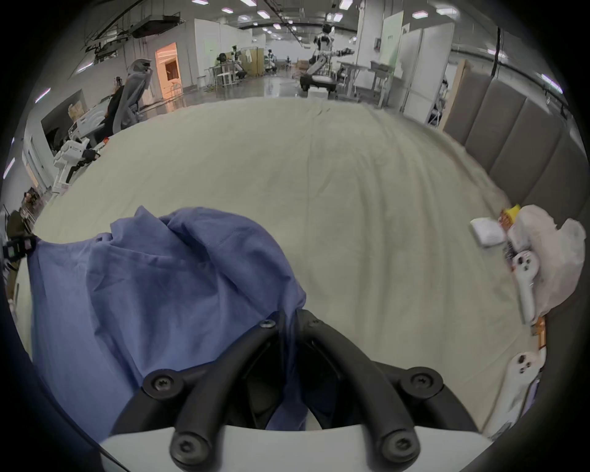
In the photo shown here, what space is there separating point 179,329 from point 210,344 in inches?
1.03

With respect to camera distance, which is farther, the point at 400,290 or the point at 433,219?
the point at 433,219

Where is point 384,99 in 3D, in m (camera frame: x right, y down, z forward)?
(1.823, -2.792, 2.537)

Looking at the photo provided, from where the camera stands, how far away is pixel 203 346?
0.092 meters

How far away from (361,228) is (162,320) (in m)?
0.186

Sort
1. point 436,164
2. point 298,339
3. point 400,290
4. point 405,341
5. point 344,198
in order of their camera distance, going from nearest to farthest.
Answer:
1. point 298,339
2. point 405,341
3. point 400,290
4. point 344,198
5. point 436,164

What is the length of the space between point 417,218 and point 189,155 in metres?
0.339

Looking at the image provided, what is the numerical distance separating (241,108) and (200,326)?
51.6cm

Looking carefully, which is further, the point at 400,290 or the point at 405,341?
the point at 400,290

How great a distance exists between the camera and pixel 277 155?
225mm

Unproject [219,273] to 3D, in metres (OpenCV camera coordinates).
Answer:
(-0.052, 0.025, 0.112)

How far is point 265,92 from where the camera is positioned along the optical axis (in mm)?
2723

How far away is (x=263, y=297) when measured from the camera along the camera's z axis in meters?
0.106

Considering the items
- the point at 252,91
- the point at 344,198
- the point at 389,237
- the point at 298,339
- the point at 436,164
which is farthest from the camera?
the point at 252,91

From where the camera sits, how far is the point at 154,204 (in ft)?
0.557

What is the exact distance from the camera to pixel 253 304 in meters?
0.107

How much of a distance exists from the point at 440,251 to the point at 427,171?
6.63 inches

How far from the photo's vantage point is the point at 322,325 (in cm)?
7.9

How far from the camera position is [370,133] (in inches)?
11.76

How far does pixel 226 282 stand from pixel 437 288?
0.181 meters

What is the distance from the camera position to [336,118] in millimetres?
341

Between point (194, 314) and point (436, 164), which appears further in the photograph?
point (436, 164)

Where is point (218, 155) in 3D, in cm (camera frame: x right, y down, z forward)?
(-11.6, -12.1, 22.8)
